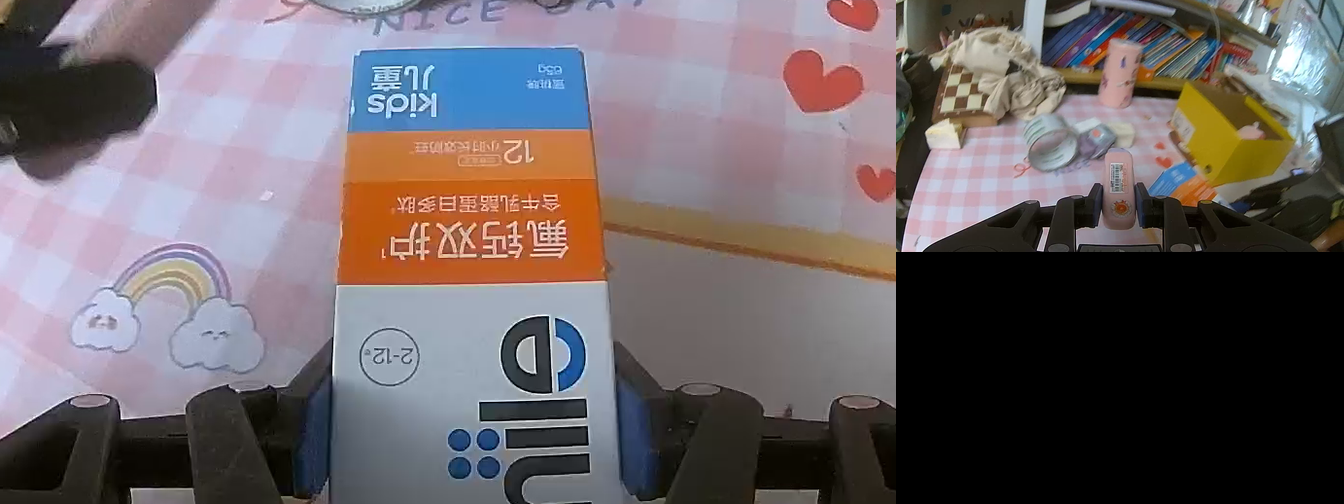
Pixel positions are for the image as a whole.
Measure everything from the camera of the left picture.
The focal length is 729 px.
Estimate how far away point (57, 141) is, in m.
0.139
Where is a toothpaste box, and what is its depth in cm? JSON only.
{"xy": [471, 258], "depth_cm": 12.9}
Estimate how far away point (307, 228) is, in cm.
29.0
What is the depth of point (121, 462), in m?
0.077
